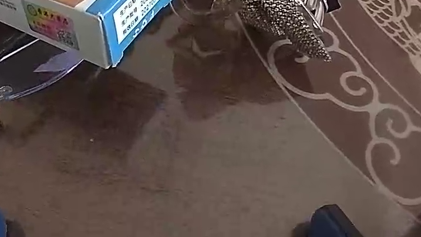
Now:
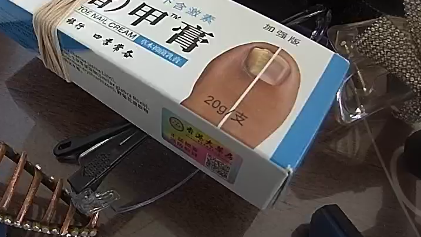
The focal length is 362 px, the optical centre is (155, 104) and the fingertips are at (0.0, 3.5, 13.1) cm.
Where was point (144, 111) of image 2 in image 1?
[14, 9]
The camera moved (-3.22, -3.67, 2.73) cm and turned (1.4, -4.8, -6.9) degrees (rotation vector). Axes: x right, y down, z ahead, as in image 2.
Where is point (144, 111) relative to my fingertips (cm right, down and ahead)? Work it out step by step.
Same point in image 1: (14, 9)
Lens distortion: too large to triangulate
Depth: about 9.3 cm
Right of the camera = (x - centre x) * depth / focal length = (144 - 155) * 9.3 / 362 = -0.3 cm
Down from the camera = (y - centre y) * depth / focal length = (111 - 104) * 9.3 / 362 = 0.2 cm
From the fingertips = (right, down, depth) - fingertips = (-0.3, 0.2, 9.3) - (0.0, 3.5, 13.1) = (-0.3, -3.3, -3.8) cm
Is that point where the fingertips would close? no
